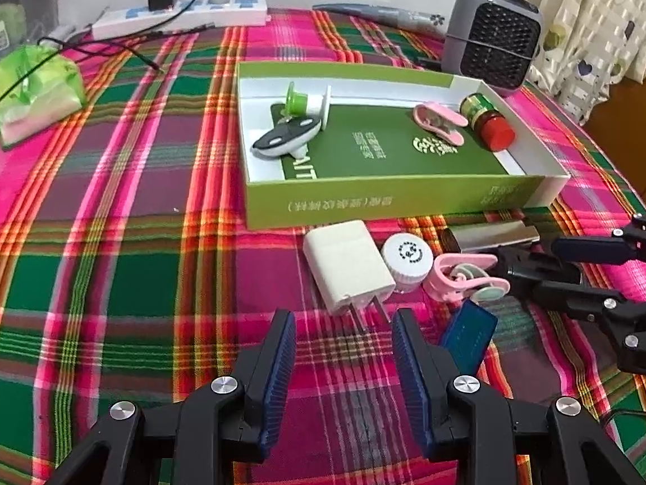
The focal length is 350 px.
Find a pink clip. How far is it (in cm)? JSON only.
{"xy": [446, 287], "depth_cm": 16.5}
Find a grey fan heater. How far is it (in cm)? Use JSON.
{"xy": [493, 36], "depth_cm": 31.3}
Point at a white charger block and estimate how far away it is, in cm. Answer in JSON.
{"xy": [349, 269], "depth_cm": 15.8}
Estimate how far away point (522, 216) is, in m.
0.236
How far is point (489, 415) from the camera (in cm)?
6.4
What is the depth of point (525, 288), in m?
0.177
